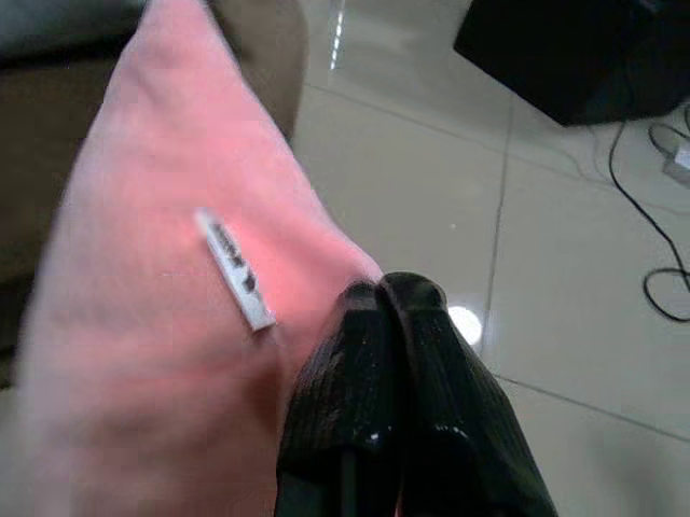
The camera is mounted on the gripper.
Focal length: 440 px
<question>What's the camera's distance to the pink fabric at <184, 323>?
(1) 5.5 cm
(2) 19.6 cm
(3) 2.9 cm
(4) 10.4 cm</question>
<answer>4</answer>
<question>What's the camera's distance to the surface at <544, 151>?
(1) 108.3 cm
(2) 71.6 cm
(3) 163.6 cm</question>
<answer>1</answer>
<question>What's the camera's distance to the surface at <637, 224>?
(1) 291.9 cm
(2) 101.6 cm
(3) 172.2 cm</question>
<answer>2</answer>
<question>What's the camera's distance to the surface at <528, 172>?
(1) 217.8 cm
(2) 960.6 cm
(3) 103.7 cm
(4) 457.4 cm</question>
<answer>3</answer>
